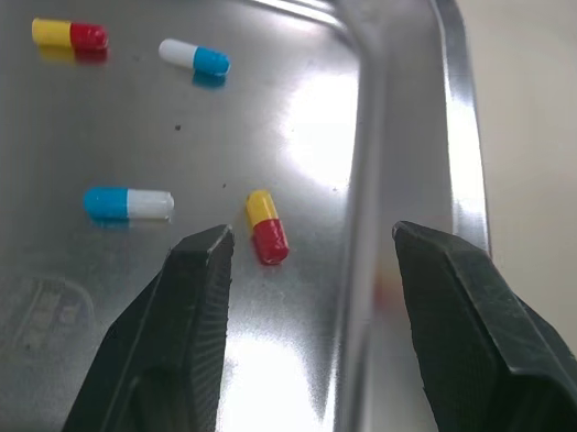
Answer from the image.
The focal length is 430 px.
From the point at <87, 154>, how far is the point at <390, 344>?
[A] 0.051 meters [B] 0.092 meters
[B]
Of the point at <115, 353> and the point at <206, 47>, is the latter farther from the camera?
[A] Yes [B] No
[A]
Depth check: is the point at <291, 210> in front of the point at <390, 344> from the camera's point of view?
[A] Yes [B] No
[B]
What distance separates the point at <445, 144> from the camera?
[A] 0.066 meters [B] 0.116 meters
[B]
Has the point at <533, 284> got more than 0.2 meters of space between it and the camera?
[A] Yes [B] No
[B]
